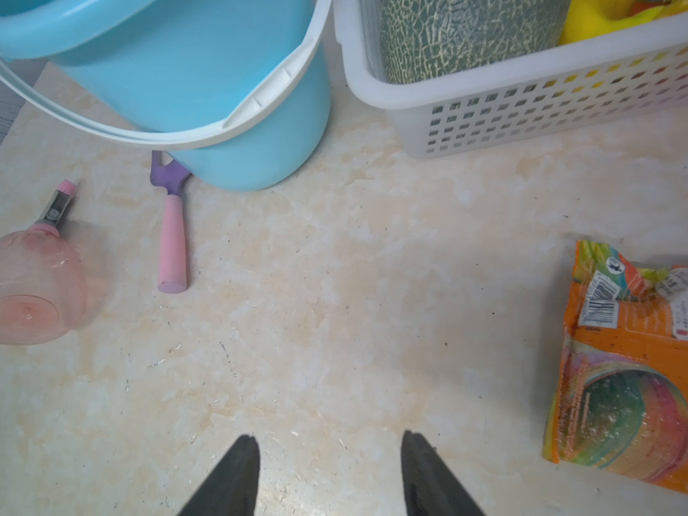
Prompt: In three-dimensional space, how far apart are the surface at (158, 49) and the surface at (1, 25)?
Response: Estimated: 65 millimeters.

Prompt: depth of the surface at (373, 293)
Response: The camera is 239 millimeters from the surface at (373, 293).

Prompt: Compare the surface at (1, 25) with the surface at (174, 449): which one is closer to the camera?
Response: I'd say the surface at (1, 25).

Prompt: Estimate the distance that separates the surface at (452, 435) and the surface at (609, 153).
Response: They're about 229 millimeters apart.

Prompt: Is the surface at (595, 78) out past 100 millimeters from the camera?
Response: Yes.

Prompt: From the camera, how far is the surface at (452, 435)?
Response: Estimated at 197 millimeters.

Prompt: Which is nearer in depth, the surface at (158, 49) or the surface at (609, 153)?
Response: That would be the surface at (158, 49).

